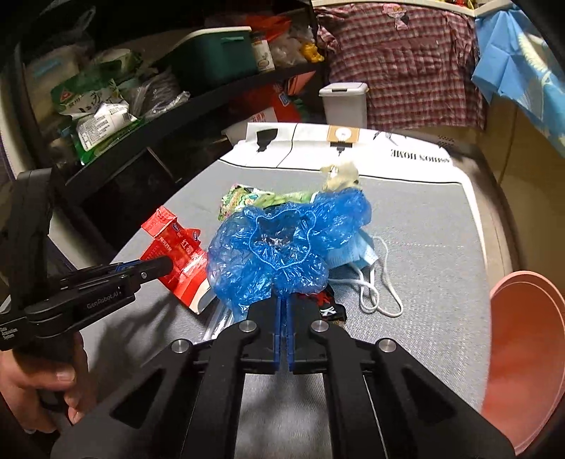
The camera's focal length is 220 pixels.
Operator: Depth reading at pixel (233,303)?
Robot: 4.9 in
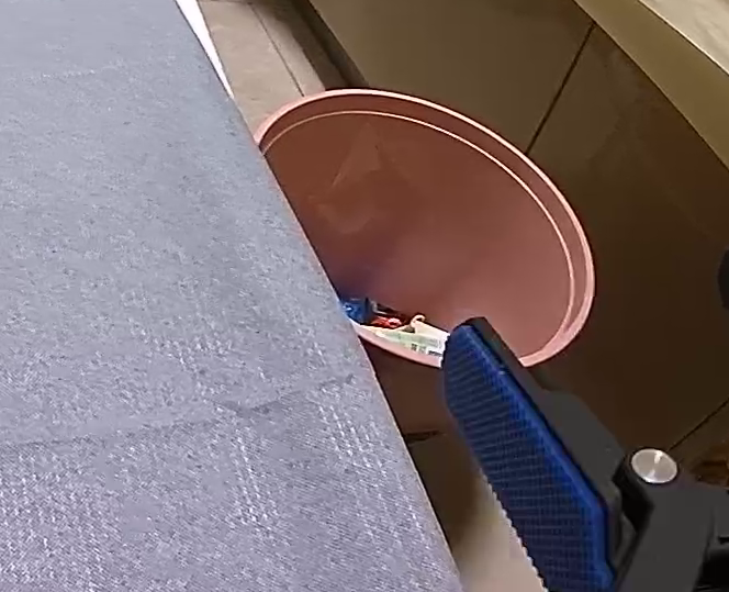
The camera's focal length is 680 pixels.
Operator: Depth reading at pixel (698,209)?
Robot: 18.3 in
